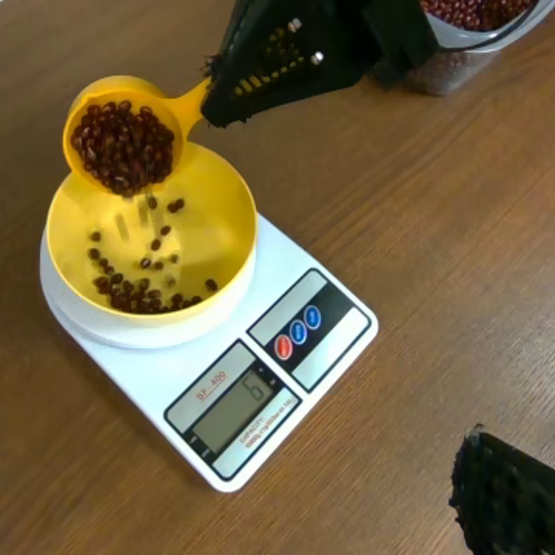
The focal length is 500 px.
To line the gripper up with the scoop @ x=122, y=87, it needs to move 0.054 m left.
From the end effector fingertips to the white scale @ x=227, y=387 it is 0.216 m.
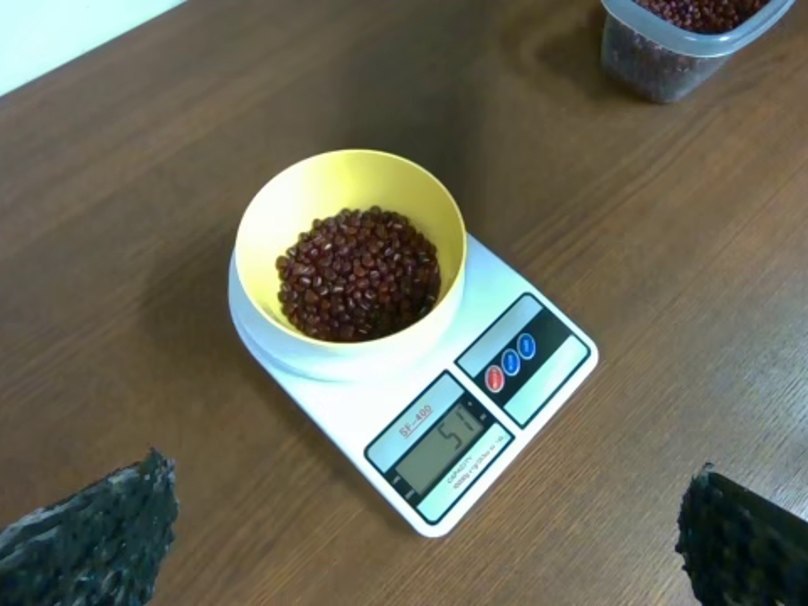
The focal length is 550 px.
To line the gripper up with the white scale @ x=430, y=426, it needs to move 0.003 m left.
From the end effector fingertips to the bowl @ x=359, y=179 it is 0.256 m.
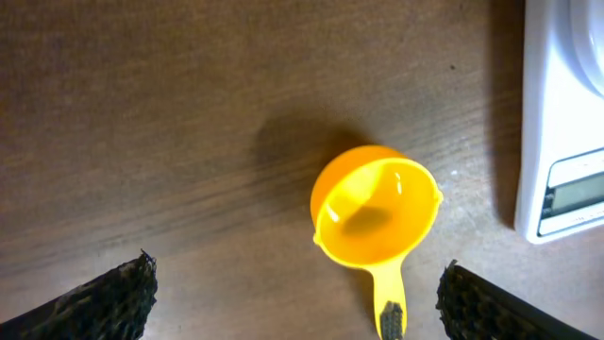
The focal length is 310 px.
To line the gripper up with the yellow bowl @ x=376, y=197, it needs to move 0.044 m right.
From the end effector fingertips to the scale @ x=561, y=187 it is 0.180 m.
